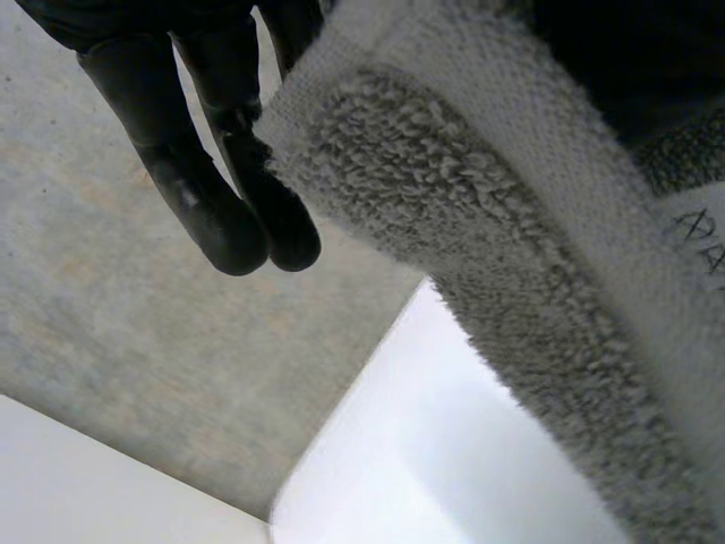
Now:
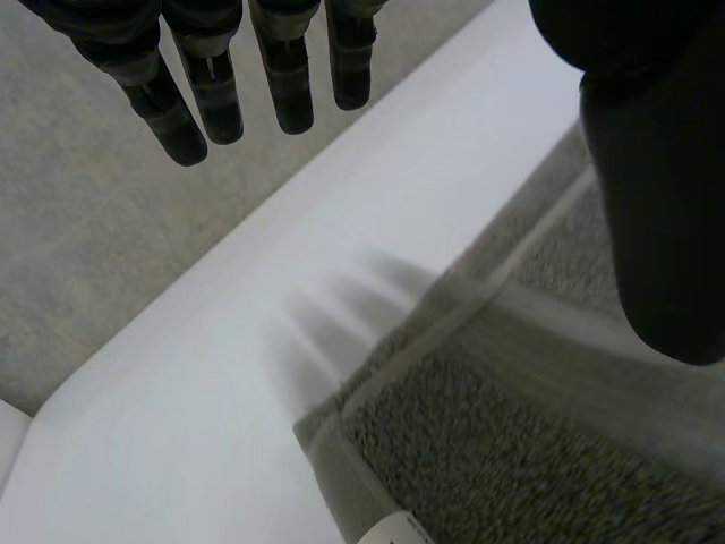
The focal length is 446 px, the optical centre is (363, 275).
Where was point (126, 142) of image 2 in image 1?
[294, 298]
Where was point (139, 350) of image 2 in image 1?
[347, 463]
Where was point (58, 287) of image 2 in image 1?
[265, 417]
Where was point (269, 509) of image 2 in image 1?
out of view
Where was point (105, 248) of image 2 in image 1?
[292, 380]
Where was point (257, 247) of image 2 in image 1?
[418, 366]
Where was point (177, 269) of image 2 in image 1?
[344, 383]
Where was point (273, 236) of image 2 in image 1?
[429, 355]
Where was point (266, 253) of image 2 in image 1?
[431, 373]
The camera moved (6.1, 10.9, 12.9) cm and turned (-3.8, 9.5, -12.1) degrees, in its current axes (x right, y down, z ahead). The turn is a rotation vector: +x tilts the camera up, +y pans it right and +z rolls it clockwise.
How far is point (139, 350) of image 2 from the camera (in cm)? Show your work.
Match in image 1: (347, 463)
Lens distortion: small
With the camera's turn undone = (347, 463) rotated by (3.8, -9.5, 12.1) degrees = (237, 418)
Shift in x = 237 - 139 = 98 px
Pixels from centre = 237 - 363 = -126 px
Depth = (focal length × move right - pixels from centre × move ahead) / shift = (446 × 6.1 - (-126) × 12.9) / 98 = (2720.6 - (-1625.4)) / 98 = 4346 / 98 = 44.3 cm
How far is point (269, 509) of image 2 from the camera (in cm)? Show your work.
Match in image 1: out of view, so can't triangulate
Estimated depth ≈ 18.2 cm
